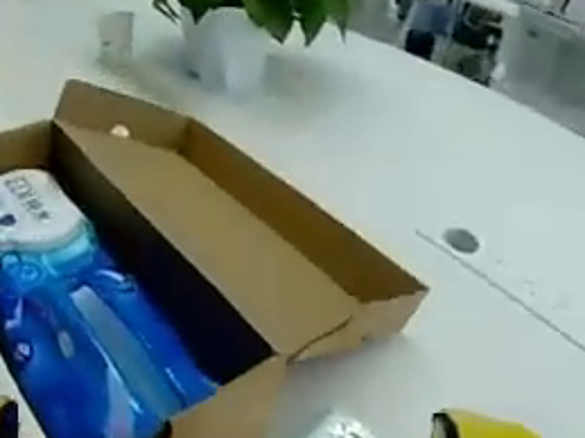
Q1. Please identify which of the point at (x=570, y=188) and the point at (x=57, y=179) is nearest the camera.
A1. point at (x=57, y=179)

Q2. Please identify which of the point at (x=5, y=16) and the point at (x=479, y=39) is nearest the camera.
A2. point at (x=5, y=16)

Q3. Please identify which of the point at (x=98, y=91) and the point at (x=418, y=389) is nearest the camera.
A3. point at (x=418, y=389)

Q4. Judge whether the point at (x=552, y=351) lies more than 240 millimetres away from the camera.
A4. yep

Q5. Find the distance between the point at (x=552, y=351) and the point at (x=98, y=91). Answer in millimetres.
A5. 463

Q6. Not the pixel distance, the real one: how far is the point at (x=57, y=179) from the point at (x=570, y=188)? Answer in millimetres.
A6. 671

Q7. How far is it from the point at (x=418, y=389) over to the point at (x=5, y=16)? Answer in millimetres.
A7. 1220

